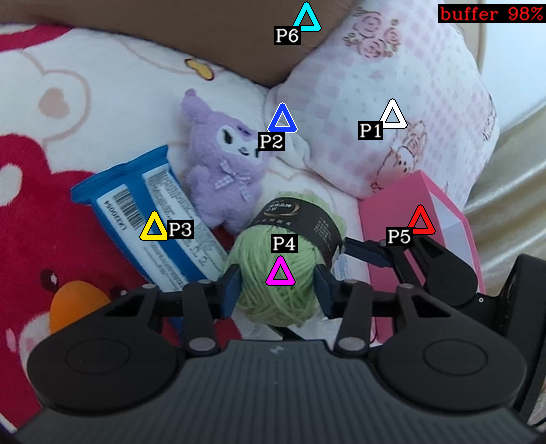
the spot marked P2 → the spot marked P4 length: 21 cm.
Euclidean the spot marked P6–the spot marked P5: 28 cm.
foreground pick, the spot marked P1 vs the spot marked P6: The spot marked P6.
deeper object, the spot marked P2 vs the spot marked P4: The spot marked P2.
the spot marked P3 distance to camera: 15 cm.
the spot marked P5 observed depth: 27 cm.
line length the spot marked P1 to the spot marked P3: 32 cm.
